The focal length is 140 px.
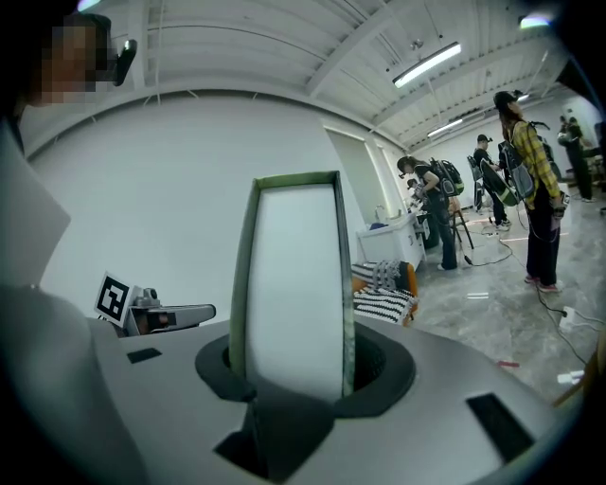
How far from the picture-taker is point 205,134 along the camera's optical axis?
90.9cm

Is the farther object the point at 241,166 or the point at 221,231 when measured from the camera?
the point at 241,166

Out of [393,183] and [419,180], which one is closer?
[419,180]

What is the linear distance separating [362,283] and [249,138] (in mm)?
1666

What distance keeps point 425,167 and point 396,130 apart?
3.079 m

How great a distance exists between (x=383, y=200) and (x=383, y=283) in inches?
87.42

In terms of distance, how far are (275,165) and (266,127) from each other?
50.4 centimetres

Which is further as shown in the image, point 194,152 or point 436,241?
point 436,241

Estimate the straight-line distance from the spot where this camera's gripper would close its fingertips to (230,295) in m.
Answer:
0.938

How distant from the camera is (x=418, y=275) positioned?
1.585 m

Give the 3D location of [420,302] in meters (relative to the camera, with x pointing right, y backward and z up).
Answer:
(1.165, -1.123, -0.610)

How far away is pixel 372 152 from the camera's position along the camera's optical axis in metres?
2.778

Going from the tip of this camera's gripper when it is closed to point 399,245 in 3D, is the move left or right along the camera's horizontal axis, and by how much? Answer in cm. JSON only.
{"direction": "right", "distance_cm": 98.2}

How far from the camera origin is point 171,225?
0.729 meters

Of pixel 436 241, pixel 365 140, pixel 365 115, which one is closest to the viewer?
pixel 436 241

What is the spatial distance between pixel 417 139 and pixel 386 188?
298.5 cm

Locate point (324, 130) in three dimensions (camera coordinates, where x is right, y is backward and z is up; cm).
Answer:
(30.1, -175.1, 159.9)

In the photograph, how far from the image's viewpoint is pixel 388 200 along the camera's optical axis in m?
2.812

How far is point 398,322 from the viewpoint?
0.679 metres

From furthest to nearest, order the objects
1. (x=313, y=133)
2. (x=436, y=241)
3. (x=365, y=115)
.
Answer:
(x=365, y=115), (x=436, y=241), (x=313, y=133)

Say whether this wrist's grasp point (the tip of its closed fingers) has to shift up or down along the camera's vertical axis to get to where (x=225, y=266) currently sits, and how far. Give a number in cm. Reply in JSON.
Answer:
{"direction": "down", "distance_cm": 11.7}

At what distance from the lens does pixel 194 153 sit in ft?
2.795

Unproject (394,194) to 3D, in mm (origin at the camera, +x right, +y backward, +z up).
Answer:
(1999, -2765, 1025)

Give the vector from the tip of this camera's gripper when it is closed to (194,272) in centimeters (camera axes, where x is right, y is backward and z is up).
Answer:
(-67.8, -66.0, -14.3)

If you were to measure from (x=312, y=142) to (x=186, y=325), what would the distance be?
6.434ft

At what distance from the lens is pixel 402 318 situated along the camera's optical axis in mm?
705

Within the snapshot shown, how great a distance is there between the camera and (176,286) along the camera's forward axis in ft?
2.263
